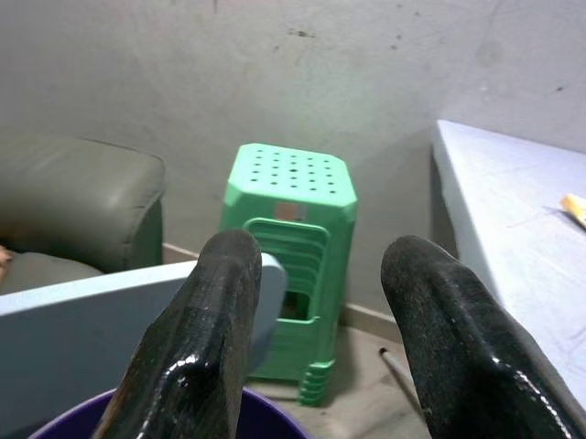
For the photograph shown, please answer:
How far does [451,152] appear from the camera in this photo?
673 mm

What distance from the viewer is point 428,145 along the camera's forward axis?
90.1 centimetres

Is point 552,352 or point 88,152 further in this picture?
point 88,152

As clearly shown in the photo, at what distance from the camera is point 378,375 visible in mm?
1060

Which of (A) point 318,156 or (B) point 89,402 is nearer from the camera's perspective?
(B) point 89,402

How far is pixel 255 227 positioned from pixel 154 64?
550 mm

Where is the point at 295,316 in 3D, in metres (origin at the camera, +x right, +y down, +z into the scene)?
(-0.004, 0.221, 0.852)

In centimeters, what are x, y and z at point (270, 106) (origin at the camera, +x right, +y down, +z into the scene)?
(-6.6, -28.6, 93.3)

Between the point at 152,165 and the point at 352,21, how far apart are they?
0.535 m

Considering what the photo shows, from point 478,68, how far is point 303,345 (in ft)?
2.441

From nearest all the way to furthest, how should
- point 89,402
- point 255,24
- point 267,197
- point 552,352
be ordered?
point 552,352, point 89,402, point 267,197, point 255,24

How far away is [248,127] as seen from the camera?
97.2cm

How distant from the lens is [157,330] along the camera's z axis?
61 mm

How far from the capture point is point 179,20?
0.882 metres

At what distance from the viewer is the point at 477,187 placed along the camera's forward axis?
49.5 centimetres

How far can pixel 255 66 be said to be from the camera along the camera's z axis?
89.6 centimetres

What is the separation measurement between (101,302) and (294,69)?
71.1 centimetres

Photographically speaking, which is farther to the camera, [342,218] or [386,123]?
[386,123]

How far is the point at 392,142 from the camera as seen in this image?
2.990 ft

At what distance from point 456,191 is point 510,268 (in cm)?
19.5

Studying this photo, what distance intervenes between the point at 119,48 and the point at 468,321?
1106mm

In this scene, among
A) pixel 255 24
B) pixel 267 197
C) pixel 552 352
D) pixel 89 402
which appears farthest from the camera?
pixel 255 24

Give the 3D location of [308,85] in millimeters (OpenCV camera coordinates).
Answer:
(27, -324, 892)
